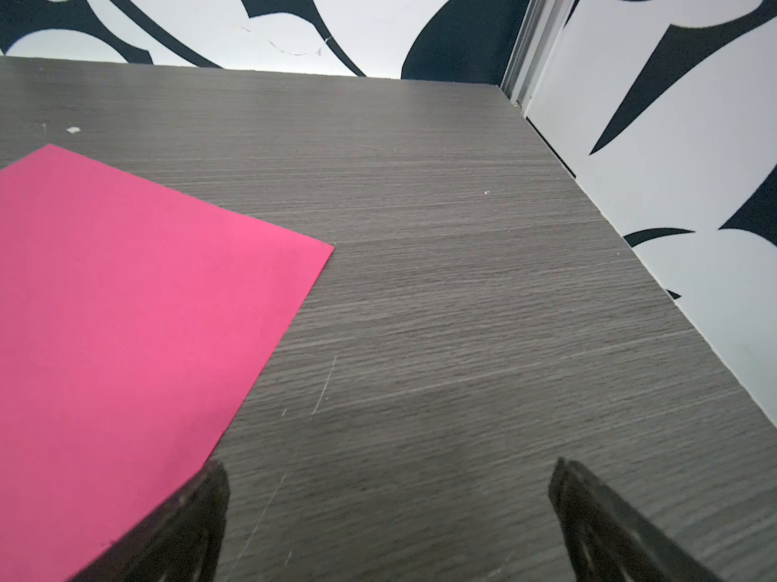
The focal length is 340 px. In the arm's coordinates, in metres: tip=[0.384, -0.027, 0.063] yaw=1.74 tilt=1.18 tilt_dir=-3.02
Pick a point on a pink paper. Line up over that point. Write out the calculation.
Pink paper: pixel (121, 296)
Going straight down, the gripper lands at: (390, 510)
Error right in the image ≈ -0.141 m
Error up in the image ≈ 0.082 m
Image right, in the arm's axes = (cos(yaw), sin(yaw)) = (cos(1.74), sin(1.74)) = (-0.168, 0.986)
Image up, in the arm's axes = (-sin(yaw), cos(yaw)) = (-0.986, -0.168)
Move = error right * image right + error up * image up = -0.141 * (-0.168, 0.986) + 0.082 * (-0.986, -0.168) = (-0.057, -0.153) m
Goal = tip + move = (0.384, -0.027) + (-0.057, -0.153) = (0.327, -0.180) m
Length of the move = sqrt((-0.057)^2 + (-0.153)^2) = 0.163 m
Already lined up (within 0.02 m)? 0.163 >= 0.02, so no
